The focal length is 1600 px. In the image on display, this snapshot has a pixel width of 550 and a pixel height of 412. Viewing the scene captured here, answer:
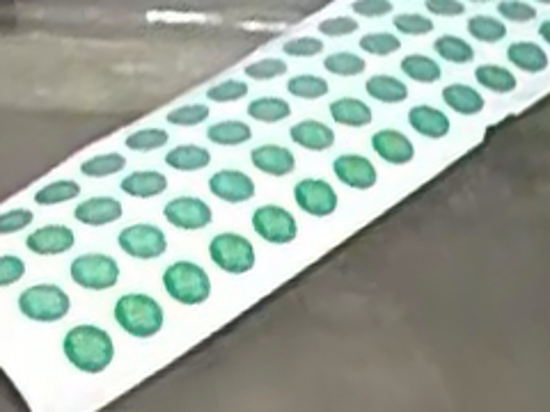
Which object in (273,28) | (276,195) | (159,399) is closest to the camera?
(159,399)

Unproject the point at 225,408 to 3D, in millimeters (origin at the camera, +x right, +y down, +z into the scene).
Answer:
(-9, 38, 304)

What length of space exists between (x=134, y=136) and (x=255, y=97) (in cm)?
3.0

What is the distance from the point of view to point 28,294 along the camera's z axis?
0.306 meters

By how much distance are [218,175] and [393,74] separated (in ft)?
0.190

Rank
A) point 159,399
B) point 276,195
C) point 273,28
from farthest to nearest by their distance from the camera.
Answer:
point 273,28, point 276,195, point 159,399

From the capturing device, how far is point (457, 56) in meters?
0.383

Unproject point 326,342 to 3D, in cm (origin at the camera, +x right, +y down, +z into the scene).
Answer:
(1.0, 2.7, 31.6)

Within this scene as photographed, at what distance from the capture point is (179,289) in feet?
1.040

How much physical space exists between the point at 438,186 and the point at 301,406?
0.237 ft

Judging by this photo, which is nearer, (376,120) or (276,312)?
(276,312)

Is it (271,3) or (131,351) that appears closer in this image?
(131,351)

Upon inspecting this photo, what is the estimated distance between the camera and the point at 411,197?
35.1 cm

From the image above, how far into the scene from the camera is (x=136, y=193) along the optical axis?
33.3 cm

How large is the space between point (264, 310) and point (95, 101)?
7.8 cm

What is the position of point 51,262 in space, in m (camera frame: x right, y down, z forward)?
(-0.044, 0.011, 0.315)

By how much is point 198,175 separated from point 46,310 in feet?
0.161

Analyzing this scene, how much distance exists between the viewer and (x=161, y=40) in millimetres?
389

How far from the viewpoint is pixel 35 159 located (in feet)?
1.151

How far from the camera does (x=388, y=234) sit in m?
0.341

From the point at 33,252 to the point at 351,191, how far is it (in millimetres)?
71

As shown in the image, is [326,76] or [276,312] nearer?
[276,312]

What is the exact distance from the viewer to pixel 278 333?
1.049ft
